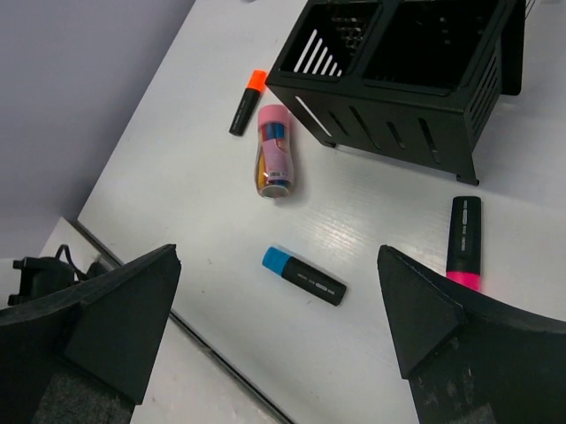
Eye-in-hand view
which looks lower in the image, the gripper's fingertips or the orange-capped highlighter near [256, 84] The gripper's fingertips.
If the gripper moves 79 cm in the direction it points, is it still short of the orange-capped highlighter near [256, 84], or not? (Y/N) N.
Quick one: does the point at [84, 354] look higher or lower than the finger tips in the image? Lower.
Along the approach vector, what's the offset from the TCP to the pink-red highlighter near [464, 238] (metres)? 0.097 m.
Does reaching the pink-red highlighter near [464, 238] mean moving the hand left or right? Right.
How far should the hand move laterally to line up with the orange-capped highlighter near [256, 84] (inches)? Left 1.9 in.
